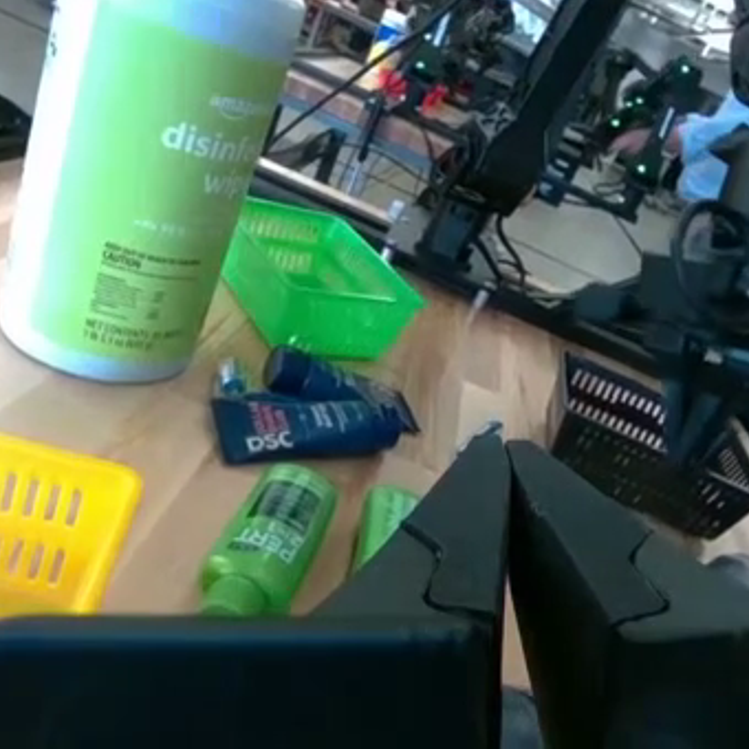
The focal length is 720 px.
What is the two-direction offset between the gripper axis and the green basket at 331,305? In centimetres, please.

Left by 8.3 centimetres, then down by 7.6 centimetres

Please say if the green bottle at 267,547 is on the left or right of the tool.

Left

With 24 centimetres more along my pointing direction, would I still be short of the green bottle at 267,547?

No

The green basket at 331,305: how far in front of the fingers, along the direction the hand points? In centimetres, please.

Approximately 37.4 centimetres

